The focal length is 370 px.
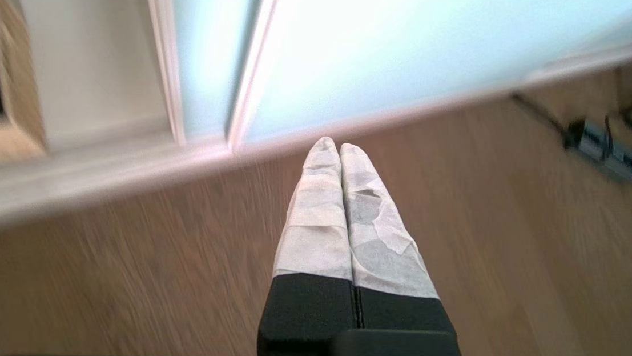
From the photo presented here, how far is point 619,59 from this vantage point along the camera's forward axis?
134.2 cm

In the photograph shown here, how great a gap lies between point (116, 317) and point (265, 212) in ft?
1.134

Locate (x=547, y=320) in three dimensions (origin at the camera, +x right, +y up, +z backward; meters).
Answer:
(0.612, -0.377, -0.993)

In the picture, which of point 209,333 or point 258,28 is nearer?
point 258,28

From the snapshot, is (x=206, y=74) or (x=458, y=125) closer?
(x=206, y=74)

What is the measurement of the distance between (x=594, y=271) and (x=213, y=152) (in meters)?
1.122

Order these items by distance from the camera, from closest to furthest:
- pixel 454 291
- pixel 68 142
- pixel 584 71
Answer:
pixel 68 142 → pixel 454 291 → pixel 584 71

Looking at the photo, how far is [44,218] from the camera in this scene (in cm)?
66.8

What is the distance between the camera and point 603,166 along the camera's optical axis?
1175 millimetres

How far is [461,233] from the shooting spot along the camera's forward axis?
3.191 ft

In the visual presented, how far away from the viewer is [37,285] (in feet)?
2.101

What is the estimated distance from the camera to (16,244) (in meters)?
0.645

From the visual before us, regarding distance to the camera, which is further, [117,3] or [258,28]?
[117,3]

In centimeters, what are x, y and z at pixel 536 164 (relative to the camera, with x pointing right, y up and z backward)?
(66.2, 4.0, -112.3)

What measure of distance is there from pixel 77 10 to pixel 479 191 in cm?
104.5

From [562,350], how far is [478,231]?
0.375 meters

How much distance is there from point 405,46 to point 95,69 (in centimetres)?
57.6

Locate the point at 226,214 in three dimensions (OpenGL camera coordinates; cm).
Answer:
(-19.1, -7.8, -77.5)

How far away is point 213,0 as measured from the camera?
35.3 cm

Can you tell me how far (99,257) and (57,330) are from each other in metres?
0.138

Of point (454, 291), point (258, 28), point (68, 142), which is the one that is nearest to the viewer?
point (258, 28)

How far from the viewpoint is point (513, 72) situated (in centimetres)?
91.8

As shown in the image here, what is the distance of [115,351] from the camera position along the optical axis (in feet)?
2.075
